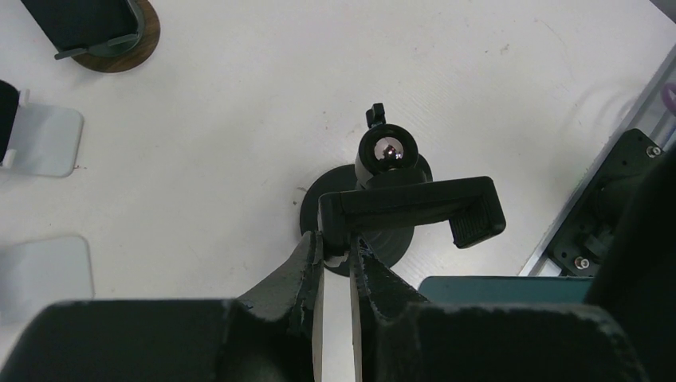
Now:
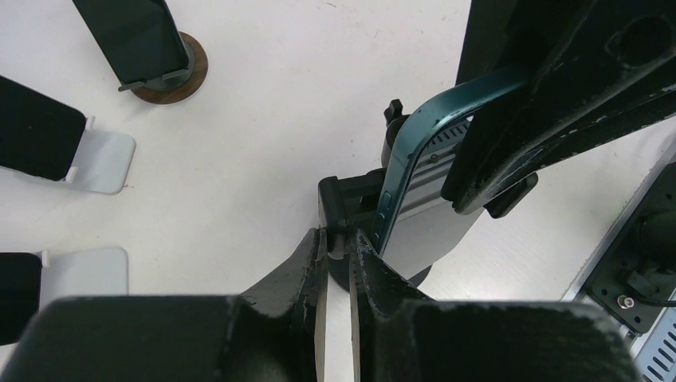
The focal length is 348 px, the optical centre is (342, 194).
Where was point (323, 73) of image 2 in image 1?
[291, 37]
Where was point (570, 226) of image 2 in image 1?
[536, 194]
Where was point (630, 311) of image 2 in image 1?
[586, 271]
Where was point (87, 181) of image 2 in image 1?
[29, 163]
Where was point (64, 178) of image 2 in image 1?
[2, 164]
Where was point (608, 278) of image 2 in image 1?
[568, 241]
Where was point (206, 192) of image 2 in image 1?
[170, 172]
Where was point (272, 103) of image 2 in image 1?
[236, 71]
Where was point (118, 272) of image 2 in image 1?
[79, 263]
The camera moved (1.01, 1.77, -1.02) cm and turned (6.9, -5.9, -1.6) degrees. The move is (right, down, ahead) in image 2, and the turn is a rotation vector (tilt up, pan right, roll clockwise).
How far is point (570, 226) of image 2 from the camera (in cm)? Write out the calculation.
Match in image 1: (536, 194)
Lens distortion: small
Without the rotation = (536, 194) rotated by (-6.9, 5.9, 1.6) degrees = (587, 244)
Shift in y = 244 - 226 = 18 px
Pixels from centre = 244 - 194 = 50 px
Depth = (focal length × move down - pixels from centre × move ahead) / shift = (348 × 1.77 - 50 × (-1.02)) / 18 = (615.96 - (-51)) / 18 = 666.96 / 18 = 37.1 cm
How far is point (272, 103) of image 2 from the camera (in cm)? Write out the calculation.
Match in image 1: (236, 71)
Lens distortion: small
Without the rotation = (236, 71) rotated by (-6.9, 5.9, 1.6) degrees = (280, 117)
Shift in y = 117 - 103 = 14 px
Pixels from centre = 117 - 194 = -77 px
Depth = (focal length × move down - pixels from centre × move ahead) / shift = (348 × 1.77 - (-77) × (-1.02)) / 14 = (615.96 - 78.54) / 14 = 537.42 / 14 = 38.4 cm
